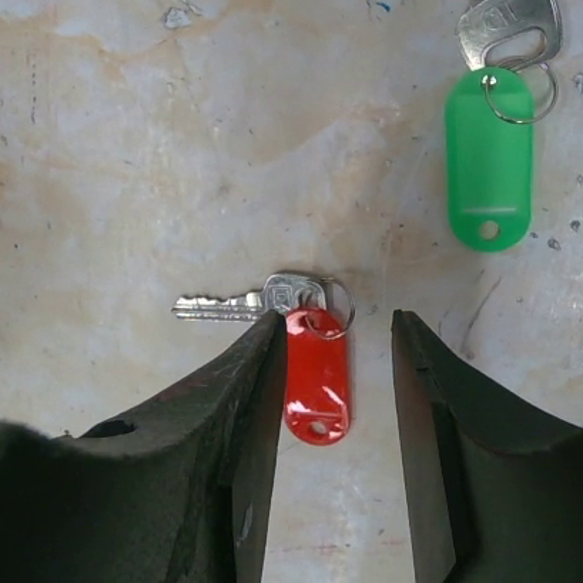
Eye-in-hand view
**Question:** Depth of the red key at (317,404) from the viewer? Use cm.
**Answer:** 17.7 cm

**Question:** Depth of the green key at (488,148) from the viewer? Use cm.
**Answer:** 14.3 cm

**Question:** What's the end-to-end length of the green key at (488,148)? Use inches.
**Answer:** 1.9 in

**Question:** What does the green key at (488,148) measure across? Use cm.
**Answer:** 2.2 cm

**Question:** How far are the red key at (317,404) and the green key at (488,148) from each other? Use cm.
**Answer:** 9.4 cm

